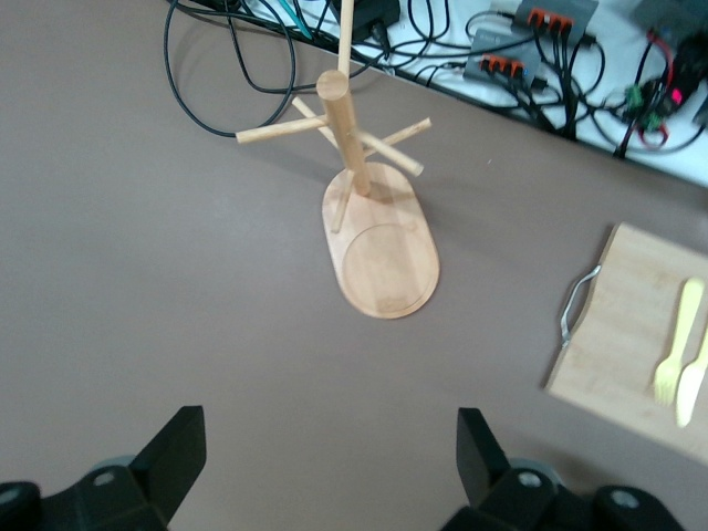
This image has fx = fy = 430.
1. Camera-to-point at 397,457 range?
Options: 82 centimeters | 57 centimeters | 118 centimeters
57 centimeters
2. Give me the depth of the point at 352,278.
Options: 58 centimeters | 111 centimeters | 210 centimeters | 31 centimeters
58 centimeters
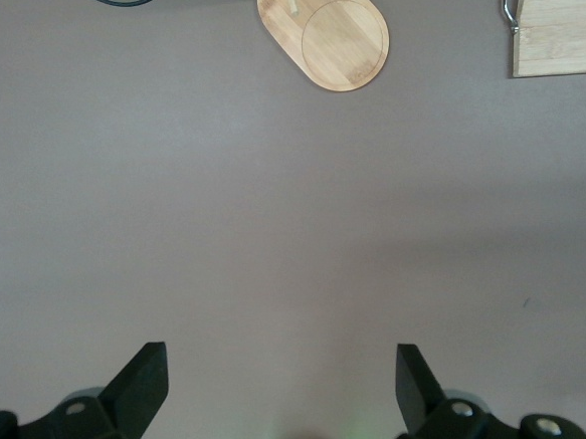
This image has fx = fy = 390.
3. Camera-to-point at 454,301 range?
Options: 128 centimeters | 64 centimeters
64 centimeters
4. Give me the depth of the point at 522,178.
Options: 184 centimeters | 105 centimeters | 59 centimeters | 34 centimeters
59 centimeters
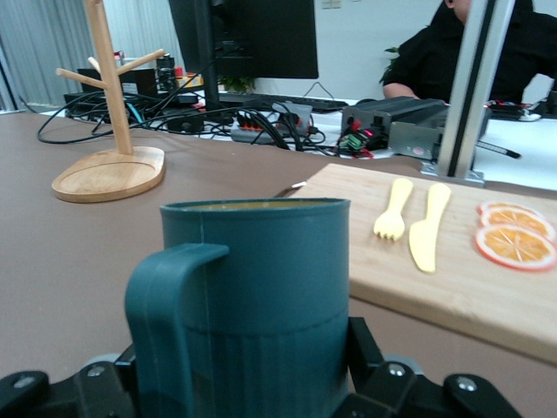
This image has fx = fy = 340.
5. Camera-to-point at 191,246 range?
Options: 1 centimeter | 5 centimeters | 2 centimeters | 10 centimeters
10 centimeters
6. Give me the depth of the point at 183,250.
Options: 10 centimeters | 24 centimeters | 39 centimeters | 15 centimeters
10 centimeters
